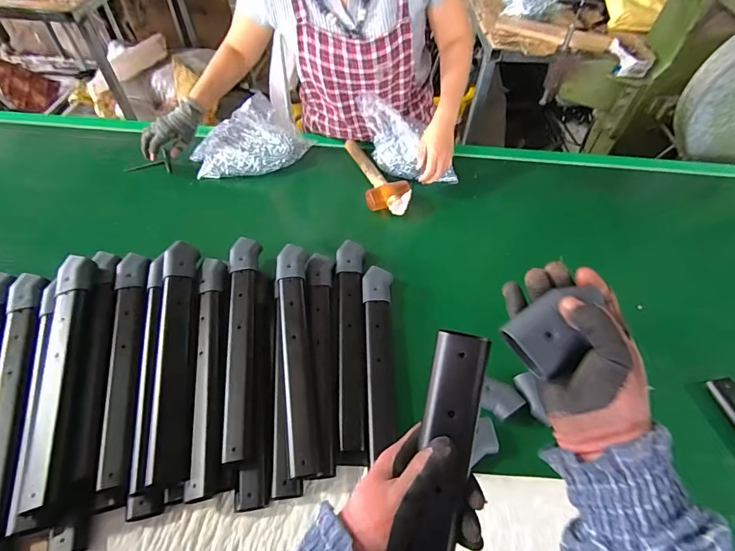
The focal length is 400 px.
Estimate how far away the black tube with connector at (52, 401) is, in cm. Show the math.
Endpoints: (79, 255), (36, 511)
True size ≈ 38.9 cm
Size in the image = √((79 − 36)² + (511 − 255)²) = 260 px
Distance = focal length × true size ÷ size in the image = 400 × 38.9 ÷ 260 = 59.8 cm
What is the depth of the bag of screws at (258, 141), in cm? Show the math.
Endpoints: (198, 179), (280, 110)
True size ≈ 25.8 cm
Size in the image = √((280 − 198)² + (179 − 110)²) = 107 px
Distance = focal length × true size ÷ size in the image = 400 × 25.8 ÷ 107 = 96.4 cm
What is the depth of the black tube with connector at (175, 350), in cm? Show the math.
Endpoints: (186, 243), (164, 488)
True size ≈ 38.0 cm
Size in the image = √((186 − 164)² + (488 − 243)²) = 246 px
Distance = focal length × true size ÷ size in the image = 400 × 38.0 ÷ 246 = 61.8 cm
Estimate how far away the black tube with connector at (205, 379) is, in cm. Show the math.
Endpoints: (219, 261), (201, 500)
True size ≈ 37.7 cm
Size in the image = √((219 − 201)² + (500 − 261)²) = 240 px
Distance = focal length × true size ÷ size in the image = 400 × 37.7 ÷ 240 = 62.8 cm
